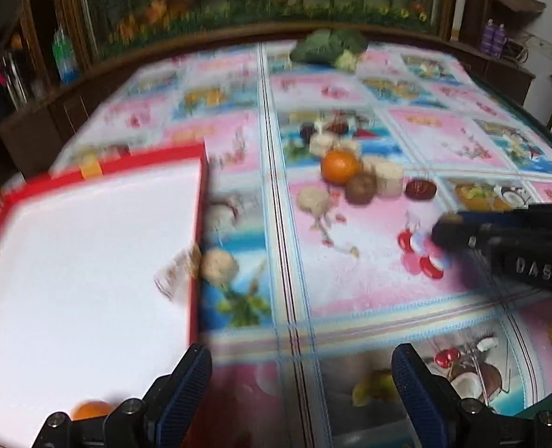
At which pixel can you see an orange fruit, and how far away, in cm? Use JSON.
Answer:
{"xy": [89, 410], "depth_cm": 9.5}

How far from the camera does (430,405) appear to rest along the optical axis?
0.062 m

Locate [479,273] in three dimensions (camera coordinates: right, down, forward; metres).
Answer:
(0.144, 0.030, 0.167)

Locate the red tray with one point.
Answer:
(194, 216)

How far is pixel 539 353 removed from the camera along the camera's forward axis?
11.6cm

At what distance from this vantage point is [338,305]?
0.162 m

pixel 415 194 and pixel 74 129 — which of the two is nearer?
pixel 415 194

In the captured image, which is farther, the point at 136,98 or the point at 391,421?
the point at 136,98

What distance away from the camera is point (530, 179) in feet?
0.820

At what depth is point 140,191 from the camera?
248 mm

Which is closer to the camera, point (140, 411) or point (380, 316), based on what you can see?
point (140, 411)

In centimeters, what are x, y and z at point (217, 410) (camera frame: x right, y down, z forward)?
(-3.2, 9.3, 12.4)

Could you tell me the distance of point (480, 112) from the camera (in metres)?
0.374

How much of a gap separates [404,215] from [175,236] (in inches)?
6.83

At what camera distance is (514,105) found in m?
0.420

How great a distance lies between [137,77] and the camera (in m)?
0.561

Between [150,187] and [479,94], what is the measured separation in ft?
1.994

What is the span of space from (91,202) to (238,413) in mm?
234

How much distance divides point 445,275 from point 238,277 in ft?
0.454
